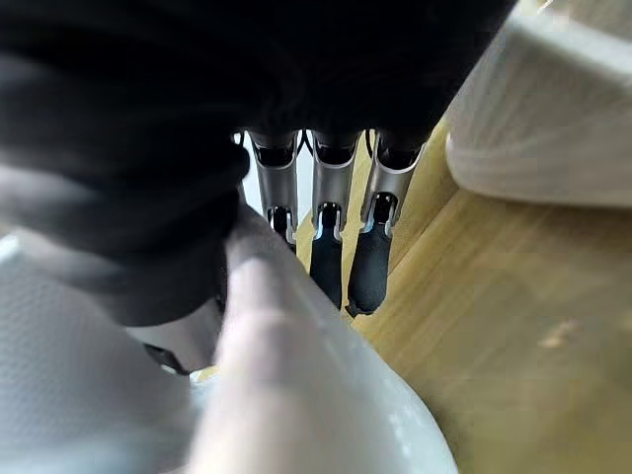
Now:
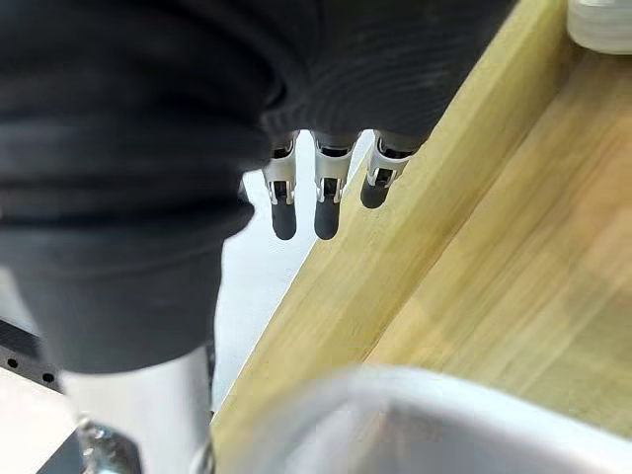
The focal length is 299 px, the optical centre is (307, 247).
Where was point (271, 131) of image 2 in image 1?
on the gripper
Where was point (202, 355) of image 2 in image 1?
on the gripper
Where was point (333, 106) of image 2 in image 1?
on the gripper
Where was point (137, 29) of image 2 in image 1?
on the gripper
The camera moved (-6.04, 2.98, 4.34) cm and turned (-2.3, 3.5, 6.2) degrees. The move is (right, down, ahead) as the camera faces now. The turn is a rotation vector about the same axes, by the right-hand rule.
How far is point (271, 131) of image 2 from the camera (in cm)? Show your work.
Match in image 1: it moves with the camera, so can't triangulate
Estimated depth ≈ 7.2 cm
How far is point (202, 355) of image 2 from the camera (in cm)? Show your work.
Match in image 1: it moves with the camera, so can't triangulate
Estimated depth ≈ 5.6 cm
